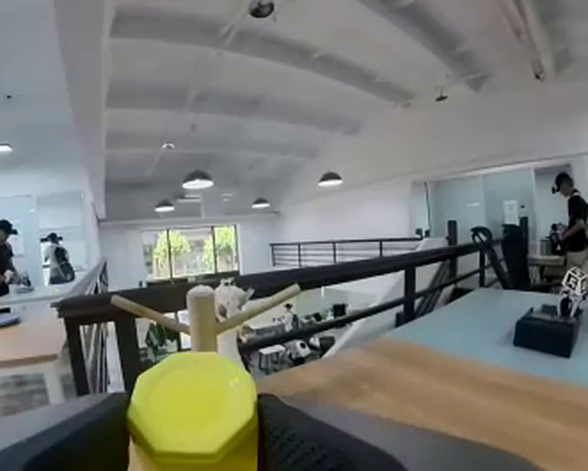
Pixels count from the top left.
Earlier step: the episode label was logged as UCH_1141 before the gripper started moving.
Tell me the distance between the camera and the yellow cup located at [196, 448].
~0.07 meters.
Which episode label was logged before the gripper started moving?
The episode label logged was UCH_1141.
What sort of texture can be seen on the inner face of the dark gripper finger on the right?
It has a fine, bumpy, dotted texture.
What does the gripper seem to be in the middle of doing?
It seems to be bringing a yellow cup to a wooden rack with pegs, perhaps to hang it there.
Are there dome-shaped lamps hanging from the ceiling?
Yes, several dark dome-shaped lamps hang from the ceiling.
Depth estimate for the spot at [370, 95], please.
~4.92 meters.
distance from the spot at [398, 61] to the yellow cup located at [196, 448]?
~5.26 meters.
